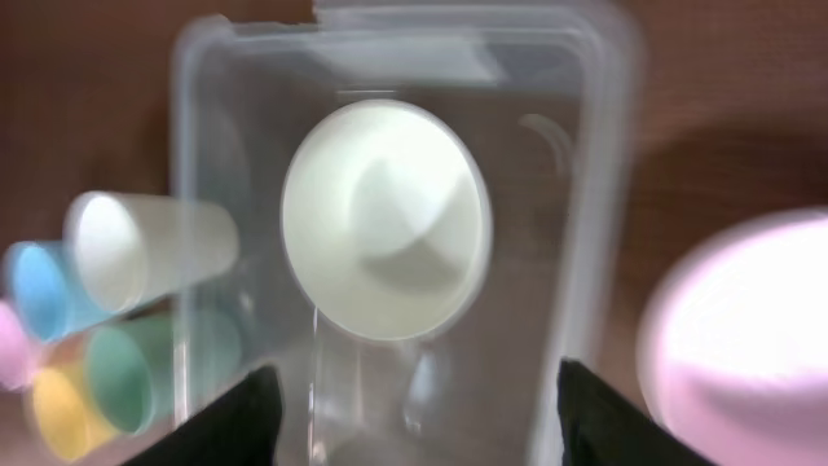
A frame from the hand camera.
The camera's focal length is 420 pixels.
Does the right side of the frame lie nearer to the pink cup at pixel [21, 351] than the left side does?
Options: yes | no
no
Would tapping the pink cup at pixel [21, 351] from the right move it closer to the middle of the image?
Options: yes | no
no
